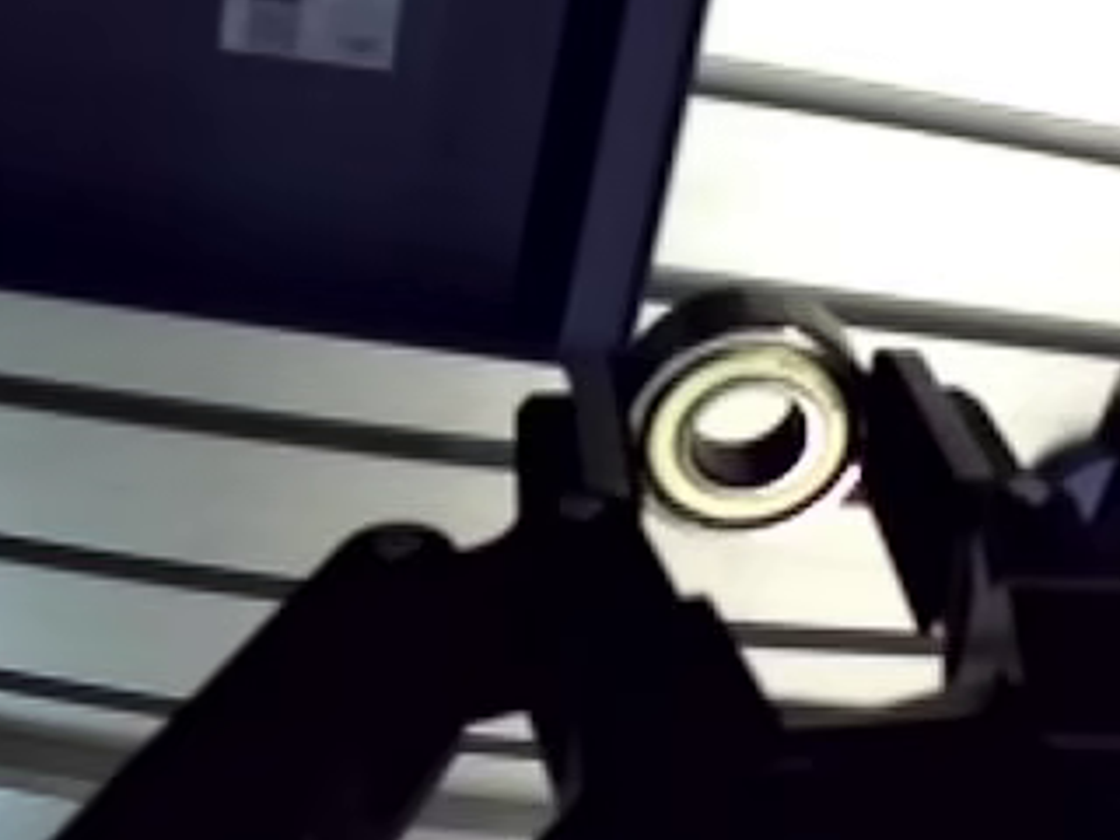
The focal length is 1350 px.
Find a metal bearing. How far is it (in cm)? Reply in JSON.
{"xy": [743, 337], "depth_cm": 17.1}
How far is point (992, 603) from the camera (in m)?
0.119
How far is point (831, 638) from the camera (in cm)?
35.6
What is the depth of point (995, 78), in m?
0.282
